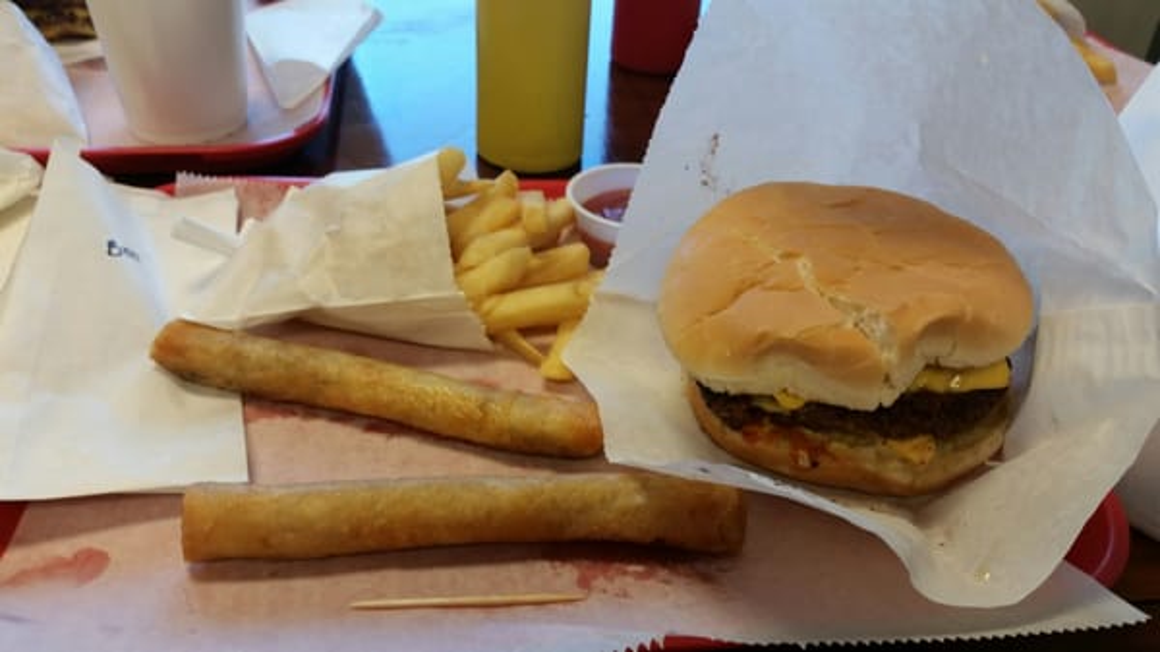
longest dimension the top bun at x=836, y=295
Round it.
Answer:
Approximately 5 inches.
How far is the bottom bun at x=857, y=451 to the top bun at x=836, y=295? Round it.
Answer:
Approximately 2 inches.
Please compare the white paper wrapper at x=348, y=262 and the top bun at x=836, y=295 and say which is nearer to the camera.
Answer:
The top bun.
